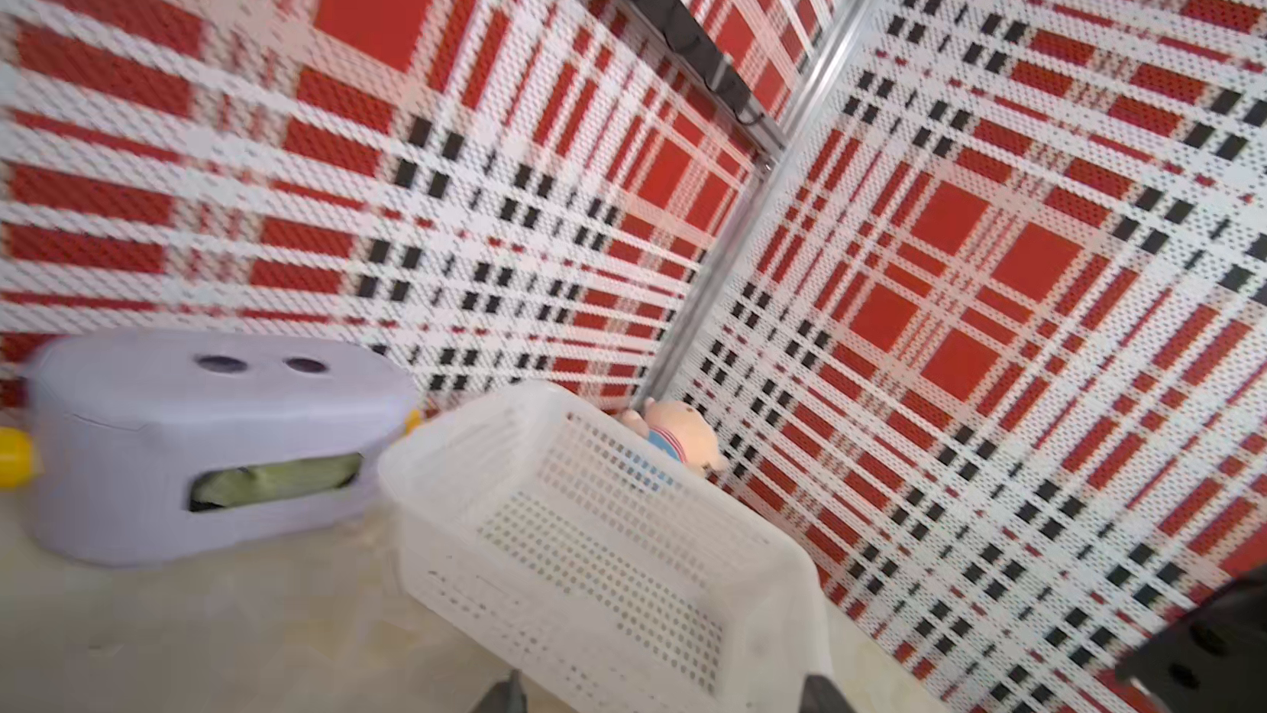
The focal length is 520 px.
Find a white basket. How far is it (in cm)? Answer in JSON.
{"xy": [576, 549], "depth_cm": 52.6}
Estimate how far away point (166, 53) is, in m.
0.289
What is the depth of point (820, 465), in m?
0.788
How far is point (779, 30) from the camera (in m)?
0.640
